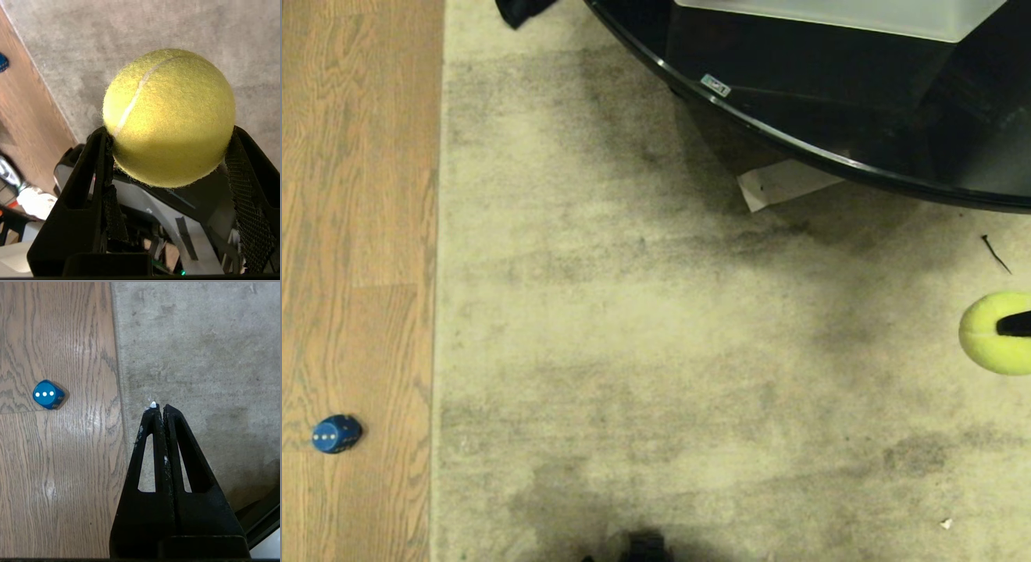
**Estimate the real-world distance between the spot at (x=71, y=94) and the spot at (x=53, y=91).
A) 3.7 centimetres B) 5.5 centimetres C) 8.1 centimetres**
C)

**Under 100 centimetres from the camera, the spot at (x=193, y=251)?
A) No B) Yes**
B)

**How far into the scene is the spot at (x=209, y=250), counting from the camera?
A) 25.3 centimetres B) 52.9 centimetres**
B)

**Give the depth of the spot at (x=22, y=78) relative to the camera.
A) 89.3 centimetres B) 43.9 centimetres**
A)

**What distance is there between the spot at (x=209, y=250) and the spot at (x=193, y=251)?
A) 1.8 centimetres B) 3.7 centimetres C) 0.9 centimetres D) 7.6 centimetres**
B)

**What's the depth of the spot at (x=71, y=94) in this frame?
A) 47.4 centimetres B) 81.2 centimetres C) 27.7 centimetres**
B)

